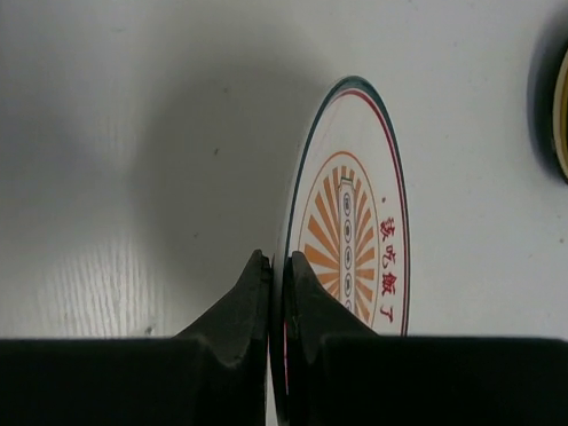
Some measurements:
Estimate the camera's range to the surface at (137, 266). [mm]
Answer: Around 217 mm
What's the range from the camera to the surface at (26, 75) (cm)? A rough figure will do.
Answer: Around 18 cm
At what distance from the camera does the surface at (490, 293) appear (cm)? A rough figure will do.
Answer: Around 36 cm
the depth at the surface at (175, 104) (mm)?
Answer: Around 212 mm
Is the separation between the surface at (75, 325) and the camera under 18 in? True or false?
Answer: True
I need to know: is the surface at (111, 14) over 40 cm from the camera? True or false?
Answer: False
